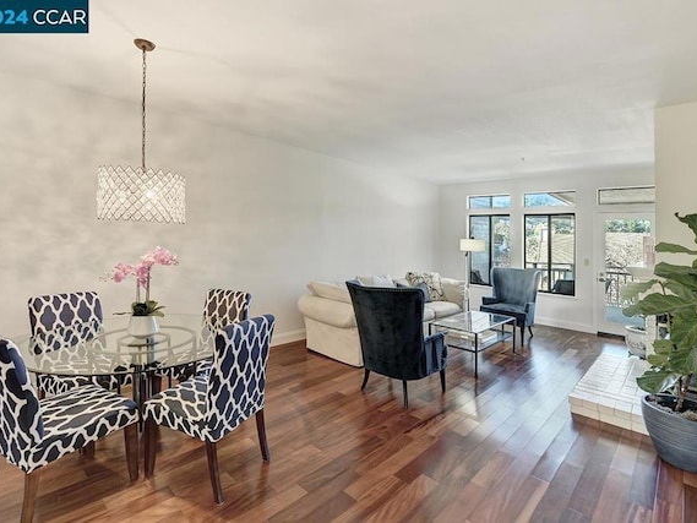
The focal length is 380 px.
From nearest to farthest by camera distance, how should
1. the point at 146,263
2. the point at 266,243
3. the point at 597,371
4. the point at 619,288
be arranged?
the point at 146,263, the point at 597,371, the point at 266,243, the point at 619,288

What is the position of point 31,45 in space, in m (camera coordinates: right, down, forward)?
(-2.15, -1.46, 2.57)

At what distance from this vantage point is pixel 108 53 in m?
2.66

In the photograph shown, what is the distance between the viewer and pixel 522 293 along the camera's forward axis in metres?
5.82

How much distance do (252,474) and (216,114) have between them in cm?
335

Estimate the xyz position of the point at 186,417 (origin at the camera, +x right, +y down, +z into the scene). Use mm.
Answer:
(-902, 868, 2110)

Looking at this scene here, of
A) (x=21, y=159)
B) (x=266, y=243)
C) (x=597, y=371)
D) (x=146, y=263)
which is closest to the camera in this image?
(x=146, y=263)

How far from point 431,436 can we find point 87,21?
3.51 meters

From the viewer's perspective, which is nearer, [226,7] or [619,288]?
[226,7]

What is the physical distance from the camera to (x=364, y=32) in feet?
7.56

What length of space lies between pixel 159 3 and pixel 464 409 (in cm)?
354

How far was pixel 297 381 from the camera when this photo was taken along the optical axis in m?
3.84

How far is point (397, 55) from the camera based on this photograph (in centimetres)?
260

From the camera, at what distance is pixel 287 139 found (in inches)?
188

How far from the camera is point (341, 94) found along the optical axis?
330 cm

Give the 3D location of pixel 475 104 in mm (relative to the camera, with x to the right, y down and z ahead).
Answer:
(1175, -1446, 3492)

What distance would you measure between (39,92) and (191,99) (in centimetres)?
118

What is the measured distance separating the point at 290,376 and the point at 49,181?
2.82 metres

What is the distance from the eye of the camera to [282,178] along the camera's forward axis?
5.07 metres

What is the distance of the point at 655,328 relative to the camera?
3788 mm

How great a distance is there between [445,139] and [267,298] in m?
3.01

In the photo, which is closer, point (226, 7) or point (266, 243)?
point (226, 7)

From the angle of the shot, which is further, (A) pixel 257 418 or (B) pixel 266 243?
(B) pixel 266 243
